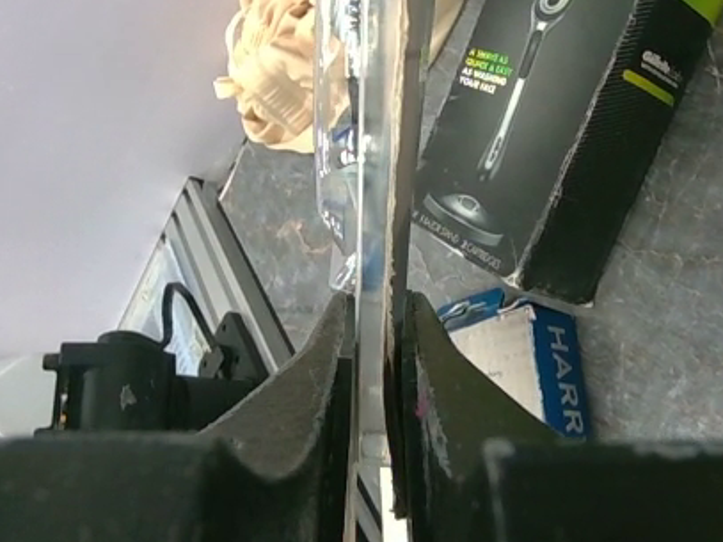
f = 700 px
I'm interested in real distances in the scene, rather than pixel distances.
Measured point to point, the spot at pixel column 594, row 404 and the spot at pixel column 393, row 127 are 24.6 cm apart.
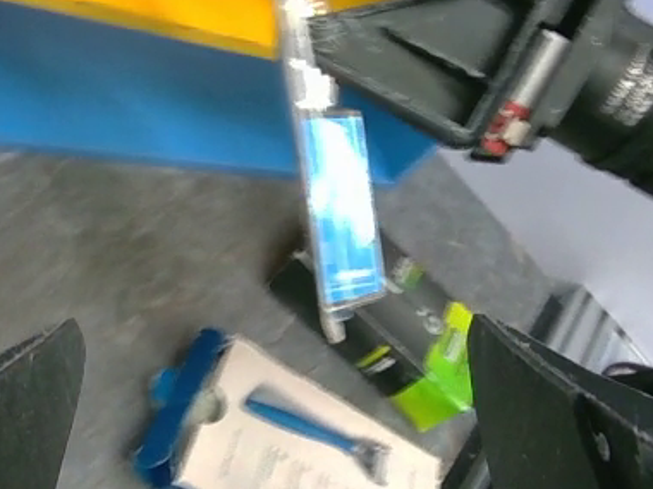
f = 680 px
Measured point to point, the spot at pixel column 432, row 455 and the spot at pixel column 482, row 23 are 34.5 cm apart.
